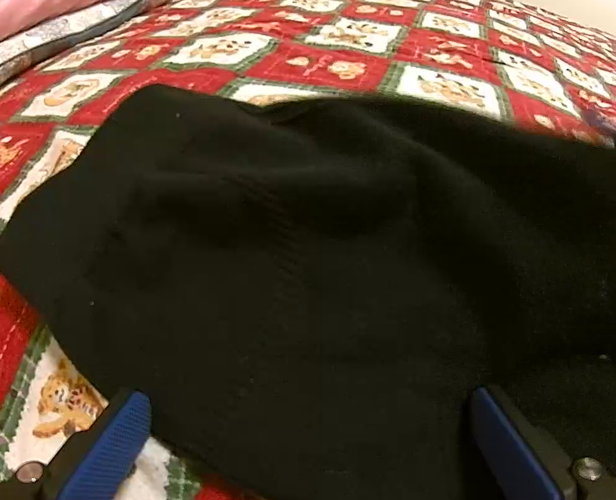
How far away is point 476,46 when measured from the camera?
0.358 meters

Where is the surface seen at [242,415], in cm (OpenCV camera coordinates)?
(-1.8, 4.5, 9.7)

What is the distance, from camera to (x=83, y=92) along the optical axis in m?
0.254

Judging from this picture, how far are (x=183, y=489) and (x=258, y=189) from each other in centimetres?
9.7

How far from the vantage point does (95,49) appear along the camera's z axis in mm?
354

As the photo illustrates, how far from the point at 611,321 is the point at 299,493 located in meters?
0.112

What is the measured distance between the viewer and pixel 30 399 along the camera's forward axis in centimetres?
11.0

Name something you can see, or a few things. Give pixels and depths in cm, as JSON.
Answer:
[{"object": "black pants", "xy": [349, 255], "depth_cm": 11.8}, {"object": "pillow", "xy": [26, 56], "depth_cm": 32.9}]

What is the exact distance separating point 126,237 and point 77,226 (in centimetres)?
2.5

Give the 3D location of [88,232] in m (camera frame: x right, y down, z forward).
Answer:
(-0.082, -0.008, 0.125)

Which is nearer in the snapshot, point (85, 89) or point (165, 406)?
point (165, 406)

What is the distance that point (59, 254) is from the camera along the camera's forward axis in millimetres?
122

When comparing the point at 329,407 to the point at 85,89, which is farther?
the point at 85,89

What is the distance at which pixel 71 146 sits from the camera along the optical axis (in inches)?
7.60

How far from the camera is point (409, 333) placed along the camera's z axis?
10.7 centimetres

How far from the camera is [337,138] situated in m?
0.140

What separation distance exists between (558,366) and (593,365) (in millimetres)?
15

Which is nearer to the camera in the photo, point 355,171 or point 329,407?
point 329,407
